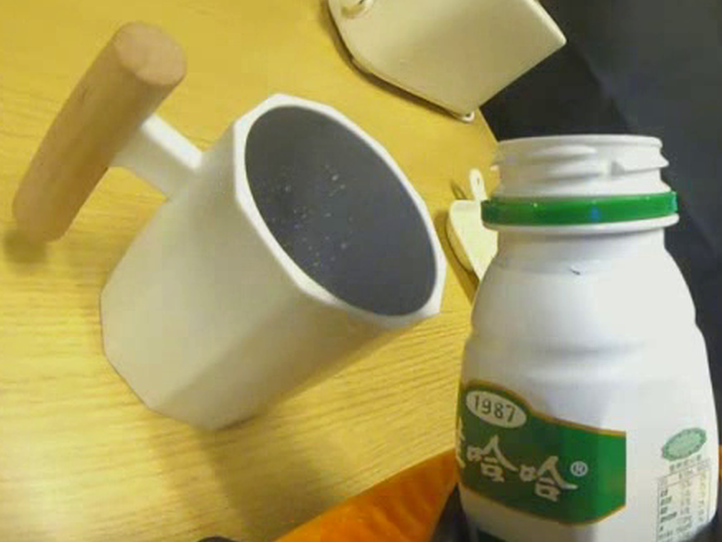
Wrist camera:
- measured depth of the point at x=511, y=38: 445 millimetres.
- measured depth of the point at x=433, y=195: 461 millimetres.
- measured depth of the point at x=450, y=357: 332 millimetres.
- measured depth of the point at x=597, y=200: 81 millimetres.
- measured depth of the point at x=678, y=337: 83 millimetres.
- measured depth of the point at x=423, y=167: 482 millimetres.
